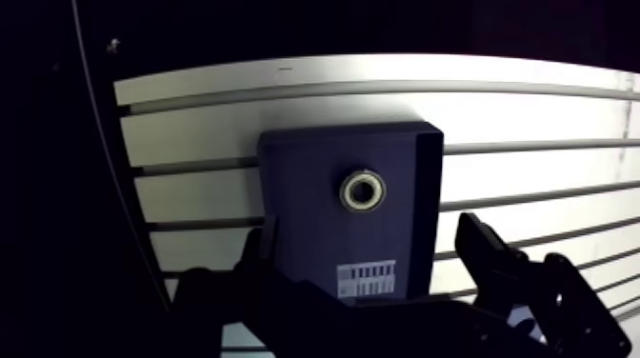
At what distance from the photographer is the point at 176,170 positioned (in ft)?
0.900

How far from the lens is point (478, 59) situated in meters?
0.243

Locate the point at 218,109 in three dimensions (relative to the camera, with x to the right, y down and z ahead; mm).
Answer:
(-63, -52, 253)

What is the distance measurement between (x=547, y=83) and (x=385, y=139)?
0.154m

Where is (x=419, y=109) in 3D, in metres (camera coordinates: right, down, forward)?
(0.084, -0.054, 0.257)

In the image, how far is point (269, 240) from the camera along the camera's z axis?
0.466 ft

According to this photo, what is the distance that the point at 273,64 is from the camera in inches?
9.52

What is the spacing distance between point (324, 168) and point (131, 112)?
0.155 m

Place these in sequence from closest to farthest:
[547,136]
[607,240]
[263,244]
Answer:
[263,244] < [547,136] < [607,240]

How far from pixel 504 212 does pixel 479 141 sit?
0.077m

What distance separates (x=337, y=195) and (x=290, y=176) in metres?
0.038

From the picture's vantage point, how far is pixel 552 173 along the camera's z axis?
11.04 inches

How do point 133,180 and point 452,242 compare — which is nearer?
point 133,180

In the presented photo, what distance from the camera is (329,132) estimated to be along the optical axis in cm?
24.6

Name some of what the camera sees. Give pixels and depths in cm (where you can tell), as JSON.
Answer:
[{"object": "white barcode-style label", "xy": [367, 278], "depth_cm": 30.3}, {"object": "small silver ring-shaped metal bearing", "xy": [364, 188]}, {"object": "dark rectangular plastic tray", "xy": [305, 181], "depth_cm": 26.8}]

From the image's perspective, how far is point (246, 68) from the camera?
243mm

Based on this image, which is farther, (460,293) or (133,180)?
(460,293)

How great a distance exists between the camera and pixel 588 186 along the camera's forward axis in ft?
0.940
